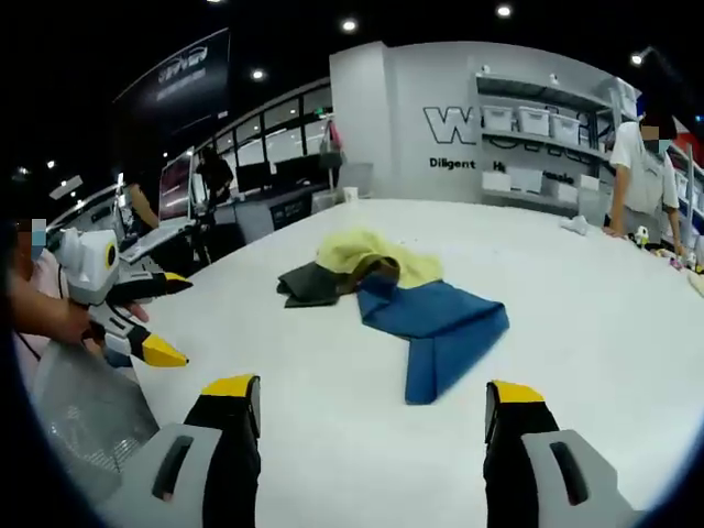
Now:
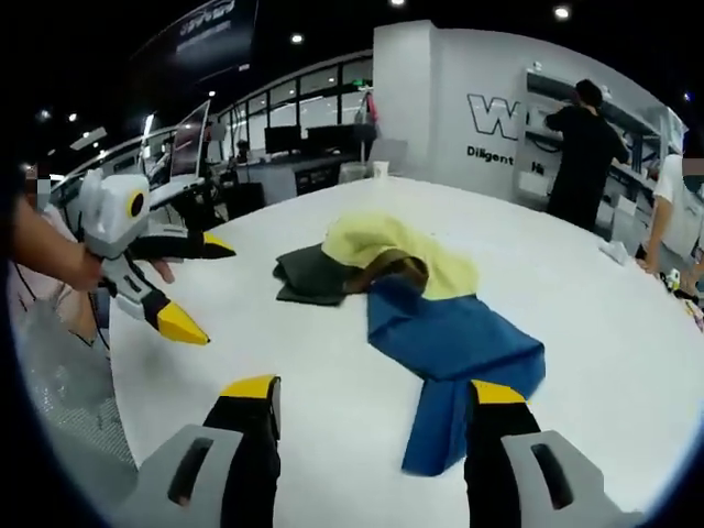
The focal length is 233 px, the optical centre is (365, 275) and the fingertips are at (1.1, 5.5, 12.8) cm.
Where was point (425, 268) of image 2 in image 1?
[397, 264]
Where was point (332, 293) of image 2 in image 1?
[329, 295]
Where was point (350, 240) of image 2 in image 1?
[337, 253]
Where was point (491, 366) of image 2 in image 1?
[460, 325]
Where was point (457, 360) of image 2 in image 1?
[432, 324]
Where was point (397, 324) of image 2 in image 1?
[382, 308]
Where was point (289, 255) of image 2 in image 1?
[290, 273]
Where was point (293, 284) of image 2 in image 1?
[296, 294]
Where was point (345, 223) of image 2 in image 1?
[332, 240]
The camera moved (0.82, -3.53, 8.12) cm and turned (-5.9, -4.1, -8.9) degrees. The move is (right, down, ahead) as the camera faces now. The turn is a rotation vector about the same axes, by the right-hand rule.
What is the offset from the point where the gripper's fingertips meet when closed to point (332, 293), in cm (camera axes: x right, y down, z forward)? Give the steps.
Match in image 1: (329, 295)
Lens distortion: small
With the camera's turn undone = (329, 295) rotated by (5.9, 4.1, 8.9) degrees = (345, 267)
Shift in y = 267 − 293 = -26 px
Pixels from centre = 267 − 275 = -8 px
Depth = (focal length × move down − pixels from centre × move ahead) / shift = (233 × (-3.53) − (-8) × 8.12) / (-26) = (-822.49 − (-64.96)) / (-26) = -757.53 / (-26) = 29.1 cm
Right of the camera = (x − centre x) × depth / focal length = (332 − 365) × 29.1 / 233 = -4.1 cm
Down from the camera = (y − centre y) × depth / focal length = (293 − 275) × 29.1 / 233 = 2.2 cm
Offset = (right, down, depth) − fingertips = (-4.1, 2.2, 29.1) − (1.1, 5.5, 12.8) = (-5.2, -3.3, 16.3) cm
Between the fingers? no
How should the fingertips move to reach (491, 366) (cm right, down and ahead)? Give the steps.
Match in image 1: (460, 325)
Lens distortion: too large to triangulate
Depth by eye ≈ 19.2 cm
Right of the camera ≈ 12.3 cm
Down from the camera ≈ 9.0 cm
Offset = (right, down, depth) − fingertips = (12.3, 9.0, 19.2) − (1.1, 5.5, 12.8) = (11.2, 3.5, 6.4) cm
Between the fingers? no
